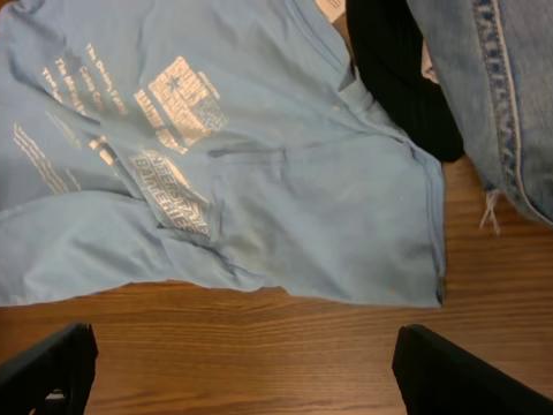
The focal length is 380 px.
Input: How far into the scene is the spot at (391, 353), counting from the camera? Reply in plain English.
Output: The camera is 31 cm from the spot at (391, 353).
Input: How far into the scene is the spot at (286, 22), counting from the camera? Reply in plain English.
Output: The camera is 32 cm from the spot at (286, 22).
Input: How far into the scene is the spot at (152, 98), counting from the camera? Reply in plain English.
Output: The camera is 37 cm from the spot at (152, 98).
